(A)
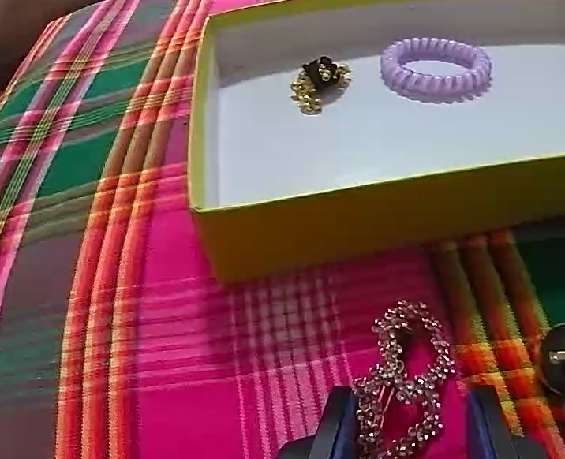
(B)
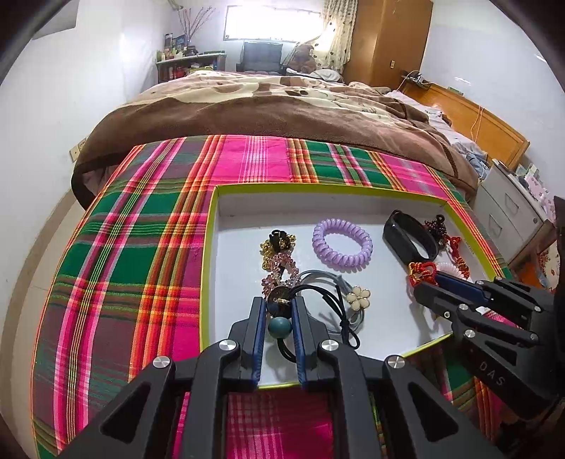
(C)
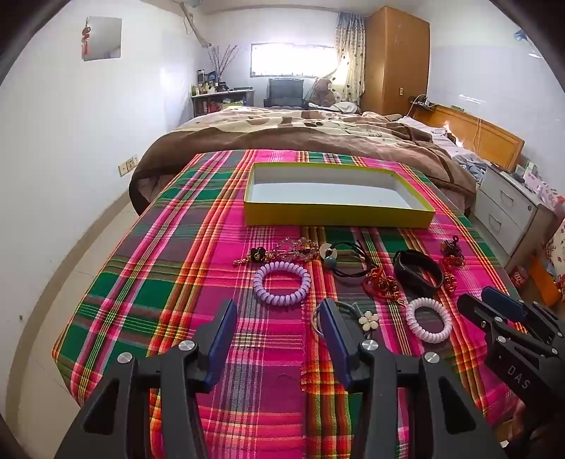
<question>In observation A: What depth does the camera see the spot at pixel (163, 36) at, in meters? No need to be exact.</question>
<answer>0.30 metres</answer>
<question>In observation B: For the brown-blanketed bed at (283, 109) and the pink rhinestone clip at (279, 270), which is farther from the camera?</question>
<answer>the brown-blanketed bed</answer>
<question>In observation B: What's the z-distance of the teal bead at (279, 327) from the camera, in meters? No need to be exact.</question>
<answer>0.11 metres</answer>
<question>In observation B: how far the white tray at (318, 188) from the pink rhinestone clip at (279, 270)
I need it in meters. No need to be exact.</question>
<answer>0.09 metres</answer>
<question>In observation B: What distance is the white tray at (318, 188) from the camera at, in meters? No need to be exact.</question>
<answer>0.19 metres</answer>
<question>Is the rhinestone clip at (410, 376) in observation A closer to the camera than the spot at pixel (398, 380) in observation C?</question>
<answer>no</answer>
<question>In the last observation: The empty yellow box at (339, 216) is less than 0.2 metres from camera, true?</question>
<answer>no</answer>
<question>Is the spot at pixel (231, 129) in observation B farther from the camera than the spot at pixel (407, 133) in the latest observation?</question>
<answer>no</answer>
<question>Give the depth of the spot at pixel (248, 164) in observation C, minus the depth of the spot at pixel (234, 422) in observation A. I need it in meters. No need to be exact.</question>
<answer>0.32 metres</answer>
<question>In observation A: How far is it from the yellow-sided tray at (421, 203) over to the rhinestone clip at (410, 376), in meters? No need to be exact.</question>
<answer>0.05 metres</answer>
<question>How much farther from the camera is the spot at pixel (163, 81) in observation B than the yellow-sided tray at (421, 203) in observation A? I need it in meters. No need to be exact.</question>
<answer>1.49 metres</answer>
